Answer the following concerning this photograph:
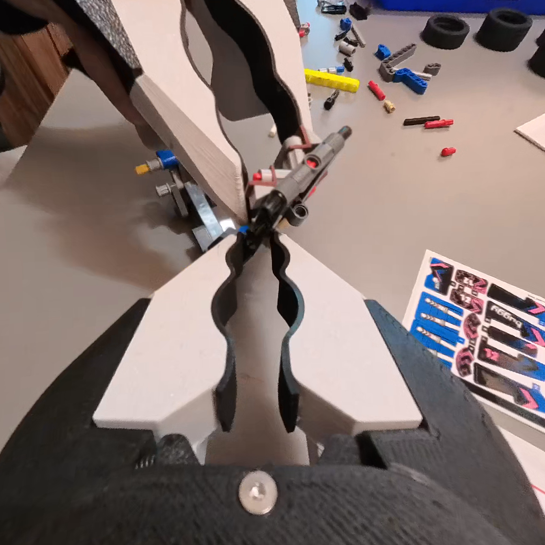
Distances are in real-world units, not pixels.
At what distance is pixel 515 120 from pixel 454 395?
0.320 meters

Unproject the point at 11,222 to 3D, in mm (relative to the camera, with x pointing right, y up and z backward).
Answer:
(-167, 33, -201)

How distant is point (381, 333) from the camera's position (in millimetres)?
85

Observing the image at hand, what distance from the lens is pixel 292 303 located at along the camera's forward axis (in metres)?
0.100

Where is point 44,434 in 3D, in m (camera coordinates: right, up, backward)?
(-0.042, -0.030, -0.059)

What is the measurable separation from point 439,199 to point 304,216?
15.5 centimetres

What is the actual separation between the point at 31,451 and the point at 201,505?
0.033m

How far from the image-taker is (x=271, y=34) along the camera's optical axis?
13.2 centimetres

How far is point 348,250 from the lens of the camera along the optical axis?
0.212m

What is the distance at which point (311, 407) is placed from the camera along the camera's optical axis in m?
0.070

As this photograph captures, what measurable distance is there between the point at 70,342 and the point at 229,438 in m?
0.097

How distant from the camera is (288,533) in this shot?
0.153ft

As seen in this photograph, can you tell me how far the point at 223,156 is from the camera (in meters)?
0.121

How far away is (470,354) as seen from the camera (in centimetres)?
18.4

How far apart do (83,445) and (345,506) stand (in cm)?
4.6

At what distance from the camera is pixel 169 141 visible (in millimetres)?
120

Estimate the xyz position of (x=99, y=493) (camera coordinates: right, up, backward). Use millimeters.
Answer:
(-26, -33, -49)
